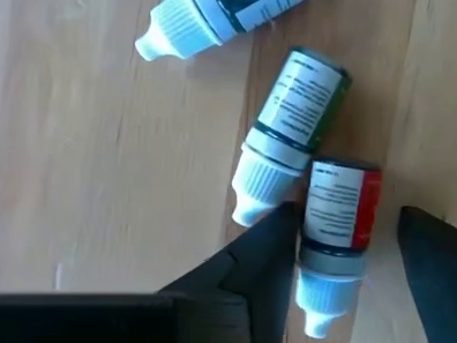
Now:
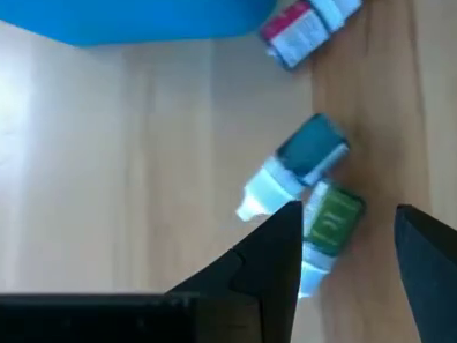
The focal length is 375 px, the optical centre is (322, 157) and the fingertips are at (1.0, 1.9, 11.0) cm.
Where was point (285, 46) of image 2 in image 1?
out of view
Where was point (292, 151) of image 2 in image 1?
out of view
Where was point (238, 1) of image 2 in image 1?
out of view
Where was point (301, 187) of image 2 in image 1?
[234, 27]
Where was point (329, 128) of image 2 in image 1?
out of view
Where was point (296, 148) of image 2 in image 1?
out of view
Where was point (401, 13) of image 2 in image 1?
out of view
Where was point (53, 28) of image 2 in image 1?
out of view
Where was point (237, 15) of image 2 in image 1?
out of view
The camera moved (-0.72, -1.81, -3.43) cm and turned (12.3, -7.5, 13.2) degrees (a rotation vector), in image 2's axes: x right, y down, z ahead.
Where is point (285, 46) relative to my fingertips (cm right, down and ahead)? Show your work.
Same point in image 1: out of view, so can't triangulate
Depth ≈ 14.1 cm
Right of the camera = (x − centre x) × depth ÷ focal length = (285 − 322) × 14.1 ÷ 375 = -1.4 cm
Down from the camera = (y − centre y) × depth ÷ focal length = (46 − 157) × 14.1 ÷ 375 = -4.2 cm
Offset = (right, down, depth) − fingertips = (-1.4, -4.2, 14.1) − (1.0, 1.9, 11.0) = (-2.4, -6.1, 3.1) cm
Between the fingers? no
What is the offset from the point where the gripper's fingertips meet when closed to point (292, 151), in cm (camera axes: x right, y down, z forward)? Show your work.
Same point in image 1: out of view, so can't triangulate
Depth ≈ 13.5 cm
Right of the camera = (x − centre x) × depth ÷ focal length = (292 − 322) × 13.5 ÷ 375 = -1.1 cm
Down from the camera = (y − centre y) × depth ÷ focal length = (151 − 157) × 13.5 ÷ 375 = -0.2 cm
Offset = (right, down, depth) − fingertips = (-1.1, -0.2, 13.5) − (1.0, 1.9, 11.0) = (-2.1, -2.1, 2.5) cm
Between the fingers? no
